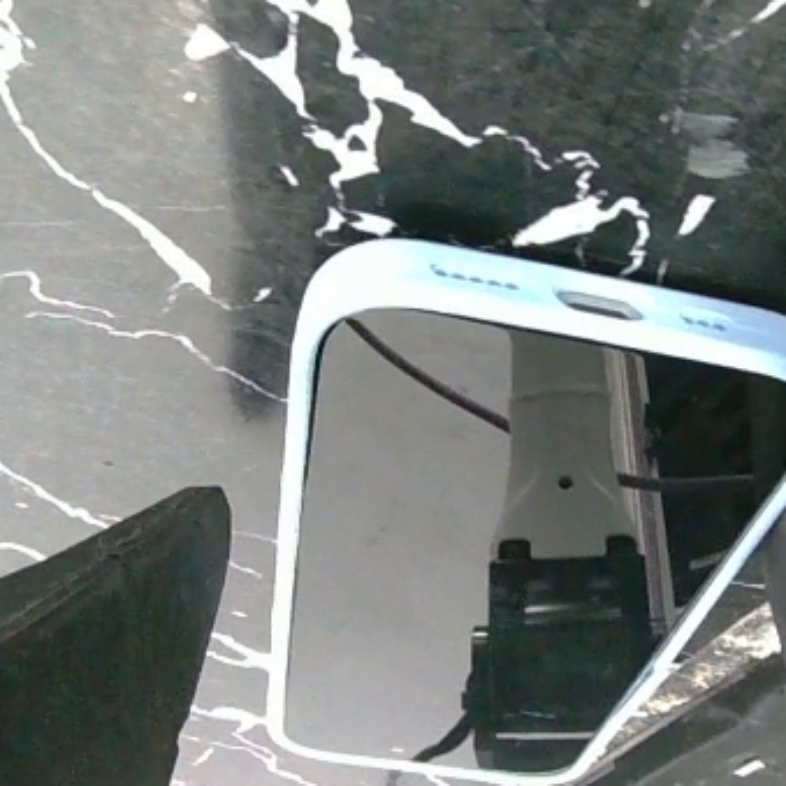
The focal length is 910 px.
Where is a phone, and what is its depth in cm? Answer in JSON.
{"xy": [546, 457], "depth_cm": 13.4}
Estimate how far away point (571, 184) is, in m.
0.113
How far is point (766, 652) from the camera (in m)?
0.211
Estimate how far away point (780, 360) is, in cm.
11.7
